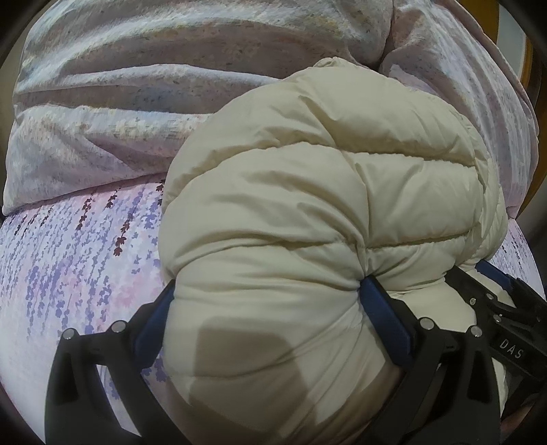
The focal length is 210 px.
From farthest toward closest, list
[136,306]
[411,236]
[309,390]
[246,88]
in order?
1. [246,88]
2. [136,306]
3. [411,236]
4. [309,390]

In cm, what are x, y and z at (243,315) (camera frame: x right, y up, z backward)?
(-1.0, -3.1, -6.7)

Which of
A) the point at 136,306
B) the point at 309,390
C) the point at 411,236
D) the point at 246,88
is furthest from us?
the point at 246,88

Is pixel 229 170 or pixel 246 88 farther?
pixel 246 88

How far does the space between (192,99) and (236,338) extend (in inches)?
7.11

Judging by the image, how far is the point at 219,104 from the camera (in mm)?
158

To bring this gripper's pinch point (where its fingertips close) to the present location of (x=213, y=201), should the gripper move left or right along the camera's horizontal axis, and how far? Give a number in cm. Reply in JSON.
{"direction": "left", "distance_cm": 2.3}

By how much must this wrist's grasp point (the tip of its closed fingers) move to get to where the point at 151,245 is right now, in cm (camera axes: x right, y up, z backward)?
(-9.7, 1.7, -1.8)

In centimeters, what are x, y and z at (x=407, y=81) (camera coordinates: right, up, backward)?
(16.7, 17.6, -17.3)

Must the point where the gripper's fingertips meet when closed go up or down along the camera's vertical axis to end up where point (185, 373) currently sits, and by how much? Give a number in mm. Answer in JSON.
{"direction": "down", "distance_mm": 24}

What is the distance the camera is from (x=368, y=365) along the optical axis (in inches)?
2.74

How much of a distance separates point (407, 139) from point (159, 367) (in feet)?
0.614

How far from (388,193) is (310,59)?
0.167m

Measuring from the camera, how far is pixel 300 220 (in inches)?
2.98

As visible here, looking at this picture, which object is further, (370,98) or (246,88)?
(246,88)

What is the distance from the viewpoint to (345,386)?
2.56 inches

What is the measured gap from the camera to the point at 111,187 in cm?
18.4

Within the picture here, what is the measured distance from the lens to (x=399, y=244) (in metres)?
0.091

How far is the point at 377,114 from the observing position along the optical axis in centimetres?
7.8

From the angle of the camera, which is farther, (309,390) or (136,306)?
(136,306)

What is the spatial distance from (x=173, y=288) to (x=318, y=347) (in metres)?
0.070

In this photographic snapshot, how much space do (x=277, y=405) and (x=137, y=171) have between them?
0.733 feet

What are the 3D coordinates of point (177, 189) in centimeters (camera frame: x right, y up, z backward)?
(-4.9, 1.8, -10.1)

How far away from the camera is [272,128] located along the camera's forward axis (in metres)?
0.082

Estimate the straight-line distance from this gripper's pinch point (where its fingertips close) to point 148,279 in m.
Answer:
0.090

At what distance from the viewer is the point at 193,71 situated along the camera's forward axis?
0.438 feet

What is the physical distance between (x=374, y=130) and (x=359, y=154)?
0.014 m
